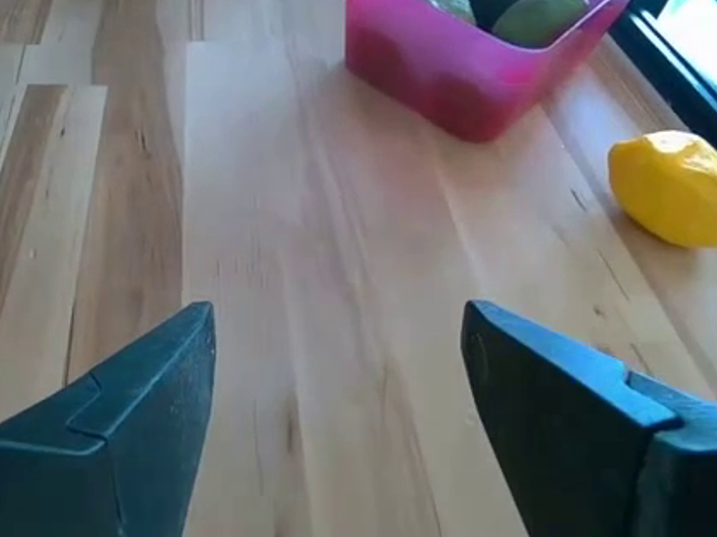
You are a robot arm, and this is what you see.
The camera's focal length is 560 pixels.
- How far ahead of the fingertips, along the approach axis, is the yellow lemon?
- 15.5 centimetres
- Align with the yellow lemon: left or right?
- Right
